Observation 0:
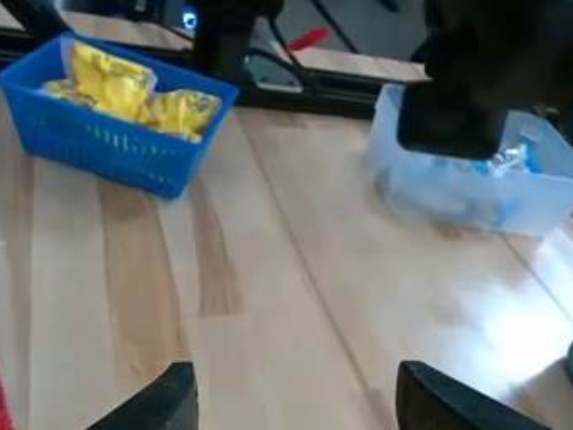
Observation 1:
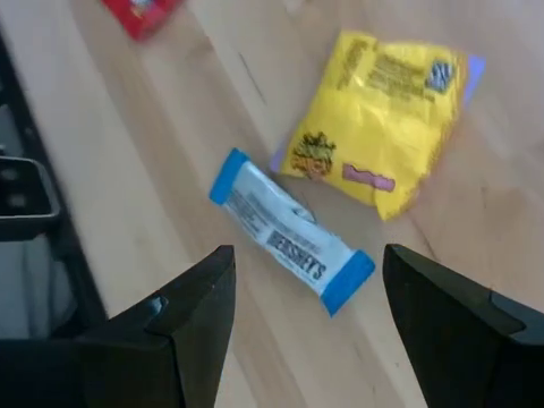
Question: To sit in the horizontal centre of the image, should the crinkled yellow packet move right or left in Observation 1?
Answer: left

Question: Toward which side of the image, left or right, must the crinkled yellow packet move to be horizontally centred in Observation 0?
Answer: right

